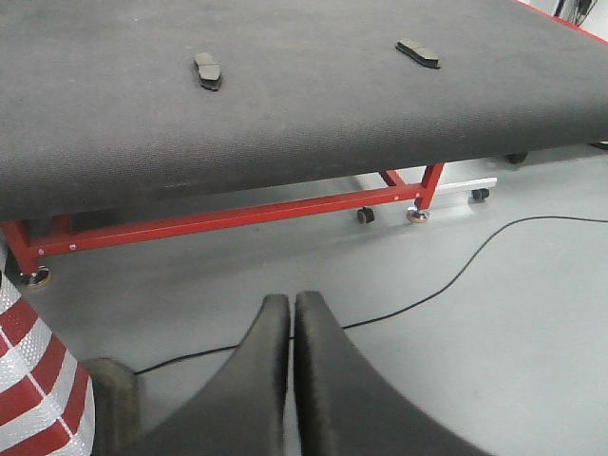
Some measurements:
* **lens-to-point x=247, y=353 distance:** 3.4 inches
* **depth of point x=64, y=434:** 33.4 inches
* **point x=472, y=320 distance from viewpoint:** 54.2 inches
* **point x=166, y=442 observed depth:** 2.4 inches
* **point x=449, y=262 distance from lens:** 61.4 inches
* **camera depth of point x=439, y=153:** 27.3 inches
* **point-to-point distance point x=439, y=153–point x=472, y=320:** 33.7 inches
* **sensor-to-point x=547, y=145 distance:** 29.1 inches
